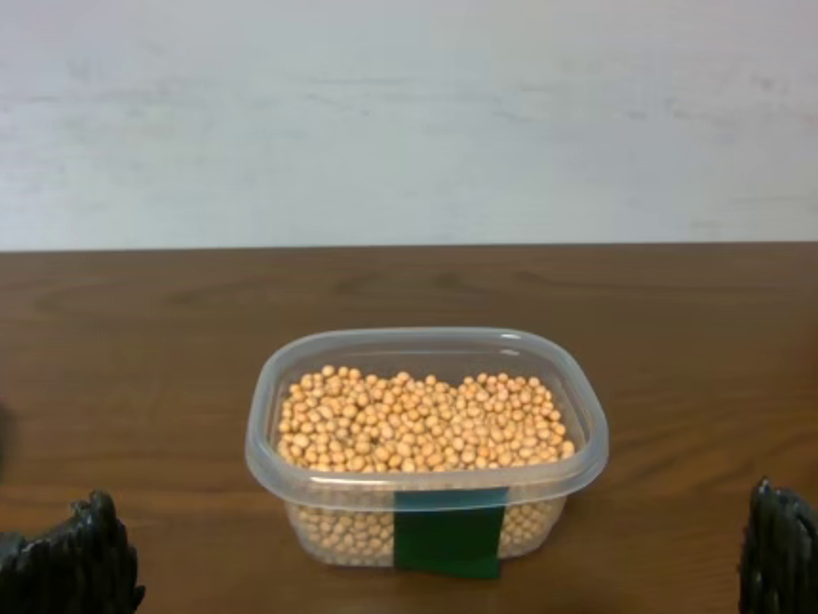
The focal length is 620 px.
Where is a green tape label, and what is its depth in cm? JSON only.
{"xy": [444, 544], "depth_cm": 27.2}
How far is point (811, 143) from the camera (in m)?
0.602
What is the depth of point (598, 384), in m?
0.426
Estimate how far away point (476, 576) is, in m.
0.289
